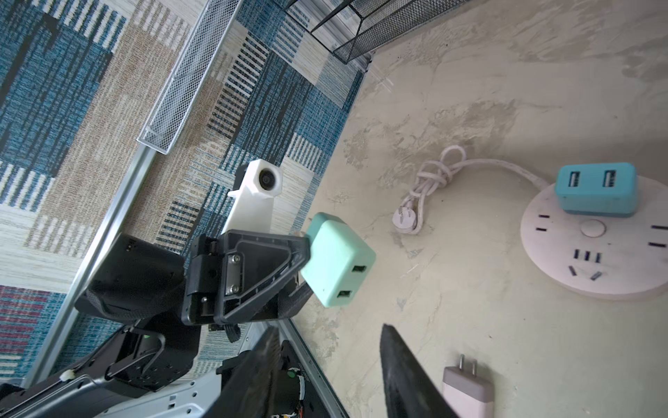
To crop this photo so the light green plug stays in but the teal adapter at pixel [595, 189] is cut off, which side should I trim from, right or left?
right
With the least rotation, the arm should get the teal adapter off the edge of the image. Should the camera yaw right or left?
left
